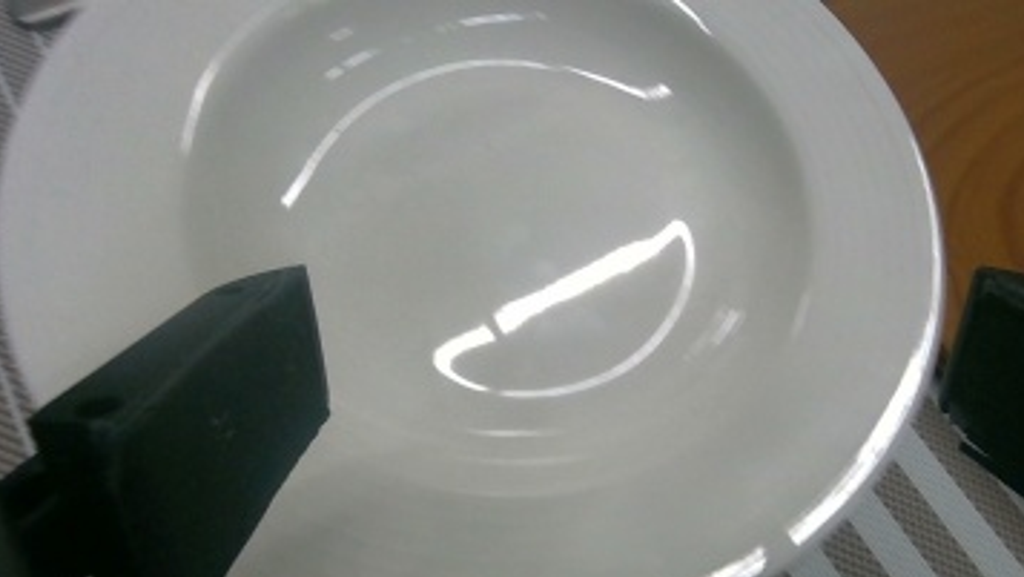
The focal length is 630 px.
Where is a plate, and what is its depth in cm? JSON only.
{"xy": [474, 271], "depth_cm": 16.1}
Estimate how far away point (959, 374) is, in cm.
8.4
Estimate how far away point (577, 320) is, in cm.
16.0
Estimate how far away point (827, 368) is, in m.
0.14
